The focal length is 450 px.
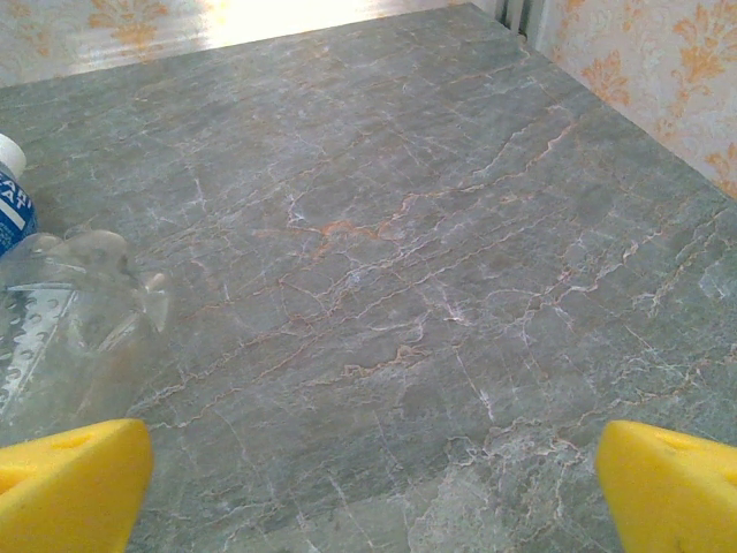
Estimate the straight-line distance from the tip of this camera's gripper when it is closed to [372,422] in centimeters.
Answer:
7.6

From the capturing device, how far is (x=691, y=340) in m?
0.182

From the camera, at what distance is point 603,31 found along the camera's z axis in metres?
0.362

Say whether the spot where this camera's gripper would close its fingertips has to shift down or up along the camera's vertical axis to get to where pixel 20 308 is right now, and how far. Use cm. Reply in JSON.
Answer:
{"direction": "up", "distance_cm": 2.3}

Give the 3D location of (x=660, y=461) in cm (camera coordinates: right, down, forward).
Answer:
(4.8, 3.2, 7.5)

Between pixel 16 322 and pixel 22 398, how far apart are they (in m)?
0.056

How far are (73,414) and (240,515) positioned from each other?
82mm

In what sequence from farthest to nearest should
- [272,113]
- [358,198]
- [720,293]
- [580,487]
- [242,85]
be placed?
[242,85] > [272,113] > [358,198] > [720,293] > [580,487]

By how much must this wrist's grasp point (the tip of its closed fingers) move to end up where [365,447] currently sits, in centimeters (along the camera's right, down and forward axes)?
(-0.3, 2.8, 6.8)

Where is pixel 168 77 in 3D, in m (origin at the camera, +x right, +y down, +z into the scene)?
(-0.165, -0.158, 0.361)

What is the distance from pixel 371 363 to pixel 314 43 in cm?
31.6

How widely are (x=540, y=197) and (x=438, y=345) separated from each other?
11.1cm

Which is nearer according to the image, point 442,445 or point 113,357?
point 442,445

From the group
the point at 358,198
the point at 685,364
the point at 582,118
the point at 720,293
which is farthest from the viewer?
the point at 582,118

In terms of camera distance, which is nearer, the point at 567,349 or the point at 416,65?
the point at 567,349

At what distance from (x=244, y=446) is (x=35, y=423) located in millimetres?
85

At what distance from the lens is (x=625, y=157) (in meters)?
0.262

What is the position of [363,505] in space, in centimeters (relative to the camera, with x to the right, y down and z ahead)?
(-0.3, 7.7, 14.9)

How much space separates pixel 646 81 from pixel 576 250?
0.209 metres

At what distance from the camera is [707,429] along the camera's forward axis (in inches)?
6.25

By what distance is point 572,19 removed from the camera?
390mm

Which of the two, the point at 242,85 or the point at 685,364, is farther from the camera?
the point at 242,85

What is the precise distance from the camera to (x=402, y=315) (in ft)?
0.649

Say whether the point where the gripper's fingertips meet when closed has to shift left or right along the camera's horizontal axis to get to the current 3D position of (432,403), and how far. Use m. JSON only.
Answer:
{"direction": "right", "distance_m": 0.022}

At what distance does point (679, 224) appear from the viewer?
0.738 ft

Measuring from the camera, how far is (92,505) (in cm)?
7.6

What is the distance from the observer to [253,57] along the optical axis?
0.377 metres
